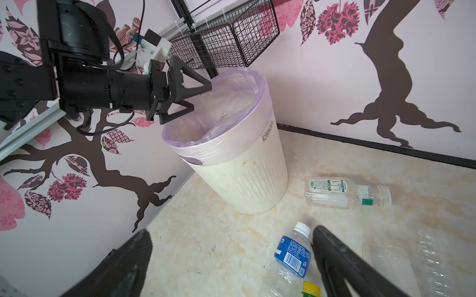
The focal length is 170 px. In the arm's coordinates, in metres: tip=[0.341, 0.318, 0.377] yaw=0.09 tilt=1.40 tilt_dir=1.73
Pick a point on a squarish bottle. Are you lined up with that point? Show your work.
Squarish bottle: at (342, 192)
Going straight down, the gripper lands: below the image
Error right in the image ≈ 0.145 m
Error up in the image ≈ 0.182 m
Image right, in the arm's axes = (cos(yaw), sin(yaw)) = (cos(0.09), sin(0.09)) = (0.996, 0.090)
Image up, in the arm's axes = (-sin(yaw), cos(yaw)) = (-0.090, 0.996)
Move = error right × image right + error up × image up = 0.145 × (0.996, 0.090) + 0.182 × (-0.090, 0.996) = (0.128, 0.194) m
New position = tip + move = (0.341, 0.318) + (0.128, 0.194) = (0.469, 0.512) m
Distance to move = √(0.128² + 0.194²) = 0.232 m
Lined up (within 0.02 m)? 0.232 ≥ 0.02, so no
